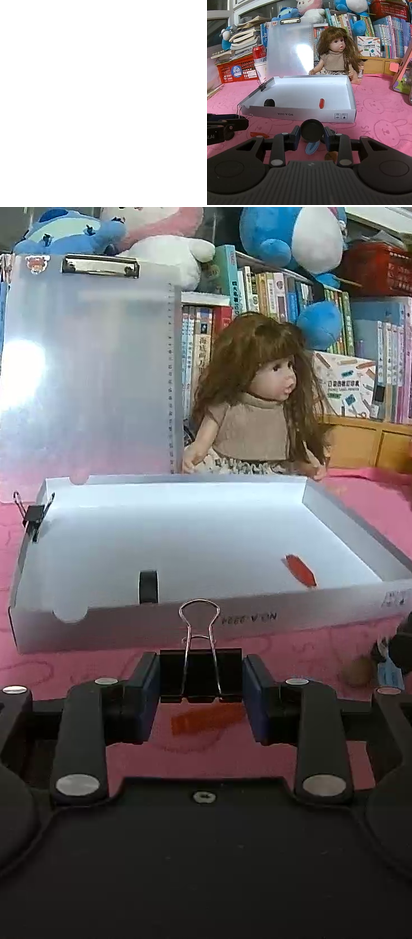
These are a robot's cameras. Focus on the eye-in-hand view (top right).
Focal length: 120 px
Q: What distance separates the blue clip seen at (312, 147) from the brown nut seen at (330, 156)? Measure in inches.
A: About 1.4in.
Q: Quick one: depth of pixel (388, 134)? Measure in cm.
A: Approximately 19.4cm.
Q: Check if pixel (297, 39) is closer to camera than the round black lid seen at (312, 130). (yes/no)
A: No
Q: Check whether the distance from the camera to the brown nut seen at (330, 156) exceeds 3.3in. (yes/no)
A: Yes
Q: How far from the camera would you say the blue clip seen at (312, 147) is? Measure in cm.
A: Maybe 18.6cm.
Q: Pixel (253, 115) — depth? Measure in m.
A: 0.289m from the camera.
